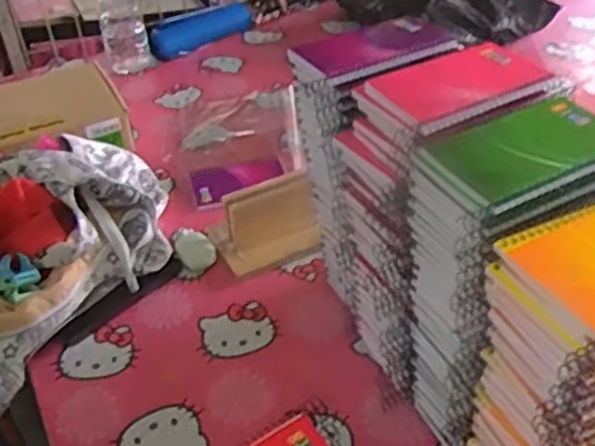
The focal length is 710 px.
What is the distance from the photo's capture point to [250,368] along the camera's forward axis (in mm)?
731

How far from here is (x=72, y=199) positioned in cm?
76.6

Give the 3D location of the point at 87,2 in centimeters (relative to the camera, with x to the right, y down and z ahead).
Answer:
(-38.3, -40.3, 128.0)

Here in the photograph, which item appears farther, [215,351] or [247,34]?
[247,34]

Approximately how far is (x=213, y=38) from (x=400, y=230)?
2.882ft

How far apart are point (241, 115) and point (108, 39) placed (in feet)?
1.121

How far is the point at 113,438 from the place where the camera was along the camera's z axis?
670 millimetres

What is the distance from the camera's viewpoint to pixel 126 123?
1.008m

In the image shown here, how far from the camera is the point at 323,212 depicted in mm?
758

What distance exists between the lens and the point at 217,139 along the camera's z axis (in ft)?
3.549

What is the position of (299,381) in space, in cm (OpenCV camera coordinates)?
(0.1, 15.8, 71.1)

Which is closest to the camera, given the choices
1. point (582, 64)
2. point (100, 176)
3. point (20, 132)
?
point (100, 176)

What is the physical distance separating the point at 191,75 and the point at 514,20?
56.9cm

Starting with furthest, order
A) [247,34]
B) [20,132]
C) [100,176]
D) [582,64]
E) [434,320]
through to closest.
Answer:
1. [247,34]
2. [582,64]
3. [20,132]
4. [100,176]
5. [434,320]

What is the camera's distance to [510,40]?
48.93 inches

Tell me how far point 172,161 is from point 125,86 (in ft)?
1.007

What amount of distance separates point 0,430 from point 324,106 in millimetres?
1210

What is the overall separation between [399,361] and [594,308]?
0.818 feet

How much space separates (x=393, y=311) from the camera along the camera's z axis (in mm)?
629

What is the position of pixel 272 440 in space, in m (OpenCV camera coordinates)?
(-0.018, 0.158, 0.516)

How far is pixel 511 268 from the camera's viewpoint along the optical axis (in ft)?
1.444

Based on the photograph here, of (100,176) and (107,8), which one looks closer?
(100,176)
